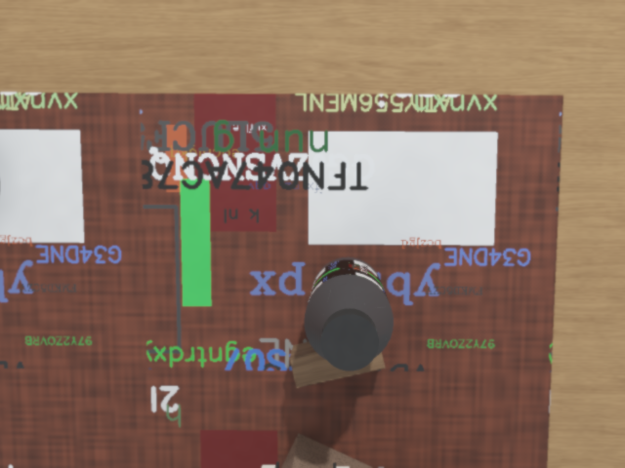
[request] Looking at this photo, what's the depth of the block located at (319, 368)?
A: 15 inches
B: 5 inches
C: 25 inches
D: 9 inches
[reply] A
[request] Looking at this photo, what's the depth of the bottle located at (348, 314)?
A: 11 inches
B: 4 inches
C: 7 inches
[reply] A
[request] Looking at this photo, what's the depth of the point at (166, 227)?
A: 9 inches
B: 16 inches
C: 5 inches
[reply] B
[request] Looking at this photo, what's the depth of the point at (297, 435)?
A: 16 inches
B: 8 inches
[reply] A
[request] Looking at this photo, what's the depth of the point at (369, 299)?
A: 12 inches
B: 20 inches
[reply] A
[request] Looking at this photo, what's the depth of the point at (121, 202)?
A: 16 inches
B: 8 inches
[reply] A
[request] Has the point at (84, 81) got more than 70 inches of space between it and the camera?
A: No
B: Yes
[reply] A
[request] How far is it from the block located at (319, 368) over to the point at (369, 299)?
A: 15 inches
B: 4 inches
C: 8 inches
[reply] B
